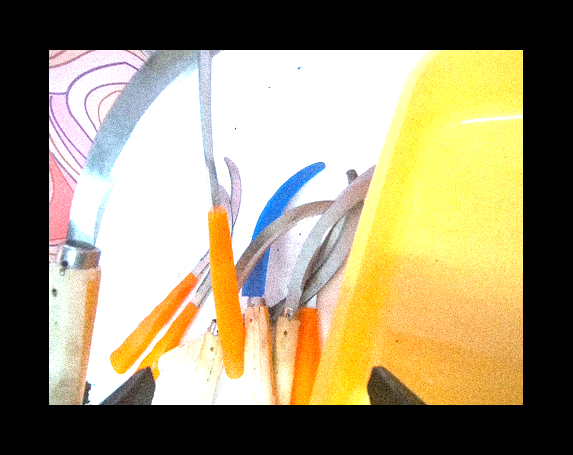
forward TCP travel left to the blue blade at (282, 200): 8 inches
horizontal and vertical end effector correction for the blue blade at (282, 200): 1 inch right, then 1 inch up
